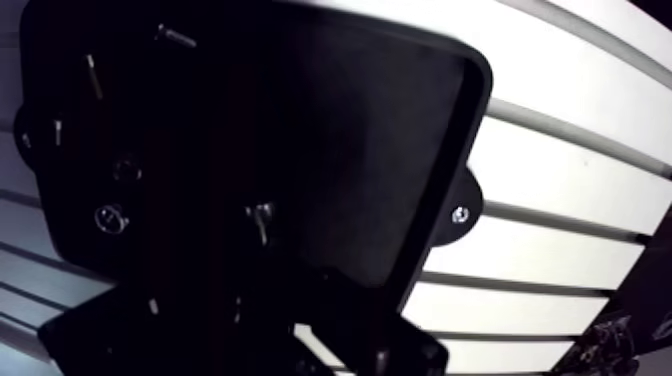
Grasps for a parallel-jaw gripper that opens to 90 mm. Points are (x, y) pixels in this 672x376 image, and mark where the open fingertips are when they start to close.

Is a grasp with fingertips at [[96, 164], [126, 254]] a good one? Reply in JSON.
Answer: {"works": false, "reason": "slips"}

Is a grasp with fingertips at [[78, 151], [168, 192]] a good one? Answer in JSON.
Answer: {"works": false, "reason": "misses"}

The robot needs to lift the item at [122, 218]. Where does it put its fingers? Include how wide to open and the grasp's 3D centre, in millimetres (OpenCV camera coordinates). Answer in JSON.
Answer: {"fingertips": [[72, 191], [157, 241]], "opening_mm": 54, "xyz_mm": [-113, 9, 175]}

